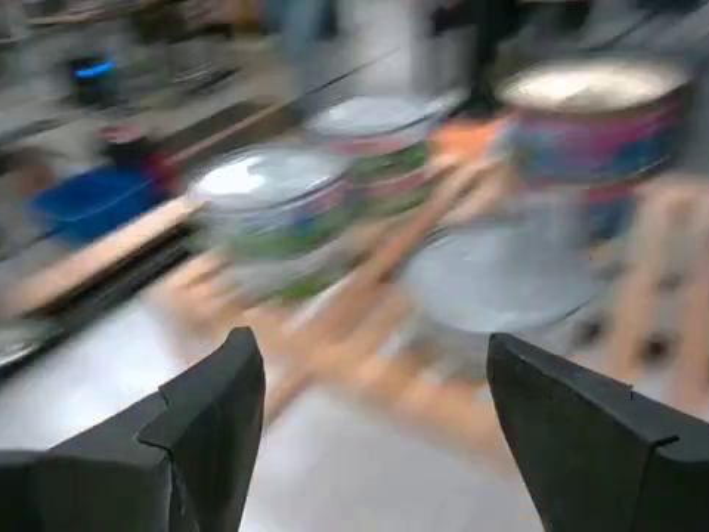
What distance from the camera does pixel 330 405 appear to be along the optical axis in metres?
0.277

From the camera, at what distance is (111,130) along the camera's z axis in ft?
7.745

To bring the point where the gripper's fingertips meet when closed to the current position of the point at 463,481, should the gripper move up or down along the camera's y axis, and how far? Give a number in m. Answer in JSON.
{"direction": "down", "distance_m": 0.087}

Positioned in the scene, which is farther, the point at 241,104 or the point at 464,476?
the point at 241,104

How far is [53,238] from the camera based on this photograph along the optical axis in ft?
5.786

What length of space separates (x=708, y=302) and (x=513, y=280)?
0.094 m

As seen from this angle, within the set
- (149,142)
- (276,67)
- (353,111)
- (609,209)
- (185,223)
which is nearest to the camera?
(609,209)

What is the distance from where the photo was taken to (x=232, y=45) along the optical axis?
4.008 metres

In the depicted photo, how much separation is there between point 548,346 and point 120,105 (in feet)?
14.101

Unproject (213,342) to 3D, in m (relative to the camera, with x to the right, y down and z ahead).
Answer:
(-0.081, 0.044, 0.269)

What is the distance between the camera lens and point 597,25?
1.985 meters

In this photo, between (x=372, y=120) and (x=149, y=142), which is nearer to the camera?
(x=372, y=120)

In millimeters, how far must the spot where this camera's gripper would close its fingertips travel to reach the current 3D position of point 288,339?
140

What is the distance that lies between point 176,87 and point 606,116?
4341 millimetres

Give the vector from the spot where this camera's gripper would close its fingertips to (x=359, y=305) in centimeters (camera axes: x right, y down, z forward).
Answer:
(-0.4, 0.3, 14.8)

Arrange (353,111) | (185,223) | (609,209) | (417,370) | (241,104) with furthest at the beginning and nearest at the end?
(241,104) → (185,223) → (353,111) → (609,209) → (417,370)

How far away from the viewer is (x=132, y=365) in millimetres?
495

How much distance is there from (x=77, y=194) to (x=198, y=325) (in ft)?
6.967

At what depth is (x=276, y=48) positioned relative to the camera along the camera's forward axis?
13.068ft

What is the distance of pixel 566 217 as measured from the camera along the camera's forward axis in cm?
26.5

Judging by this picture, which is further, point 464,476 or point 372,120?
point 372,120

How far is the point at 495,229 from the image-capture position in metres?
0.276

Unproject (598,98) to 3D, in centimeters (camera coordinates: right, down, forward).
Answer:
(12.2, -8.4, 23.9)

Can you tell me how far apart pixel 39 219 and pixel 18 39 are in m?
2.454

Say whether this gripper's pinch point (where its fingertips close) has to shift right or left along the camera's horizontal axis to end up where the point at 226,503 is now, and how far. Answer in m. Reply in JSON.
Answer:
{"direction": "left", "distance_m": 0.029}

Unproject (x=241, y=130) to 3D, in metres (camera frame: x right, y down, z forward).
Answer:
(-0.762, -0.910, 3.150)
